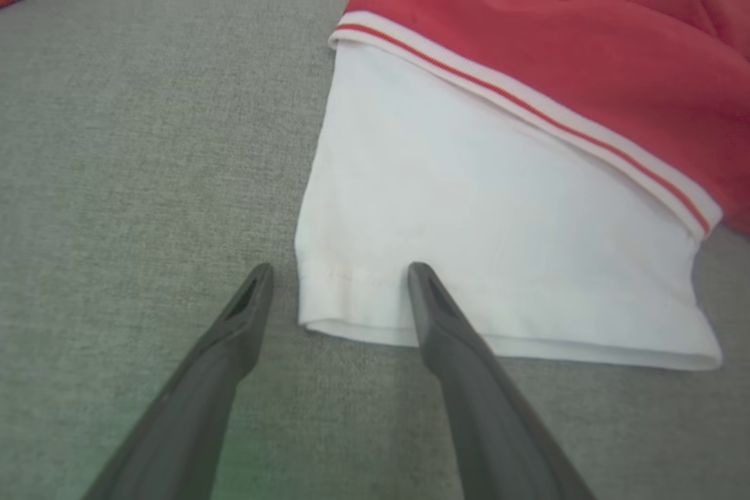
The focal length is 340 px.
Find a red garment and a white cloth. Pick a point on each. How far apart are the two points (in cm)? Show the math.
Red garment: pixel (643, 77), depth ≈ 11.4 cm
White cloth: pixel (448, 188), depth ≈ 11.7 cm
Difference in the image plane ≈ 8.1 cm
Depth difference = 11.7 - 11.4 = 0.3 cm
Total distance = √(difference in the image plane² + depth difference²) = √(8.1² + 0.3²) = 8.1 cm
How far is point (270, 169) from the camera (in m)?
0.119
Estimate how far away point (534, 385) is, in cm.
9.6
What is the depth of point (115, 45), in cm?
14.1
